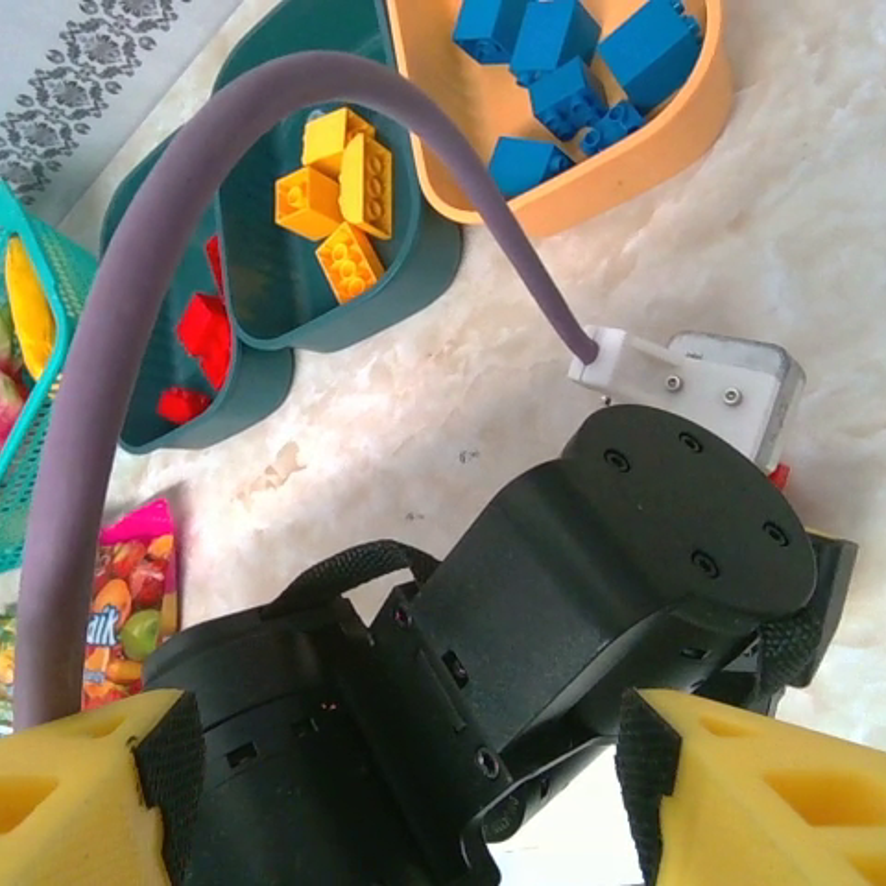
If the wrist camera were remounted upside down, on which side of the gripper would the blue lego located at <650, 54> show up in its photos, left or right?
left
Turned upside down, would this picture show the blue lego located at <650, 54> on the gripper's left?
yes
